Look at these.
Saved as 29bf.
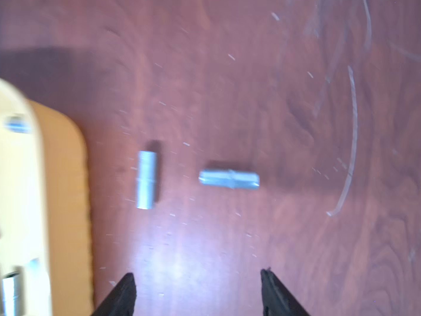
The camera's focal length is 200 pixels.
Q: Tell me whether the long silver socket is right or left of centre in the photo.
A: left
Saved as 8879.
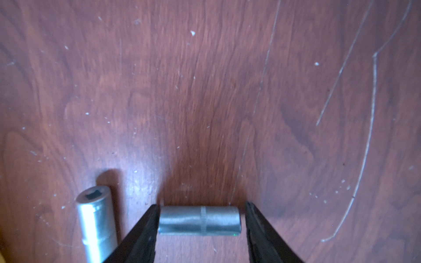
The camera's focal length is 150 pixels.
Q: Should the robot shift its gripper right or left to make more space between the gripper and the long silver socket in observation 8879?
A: right
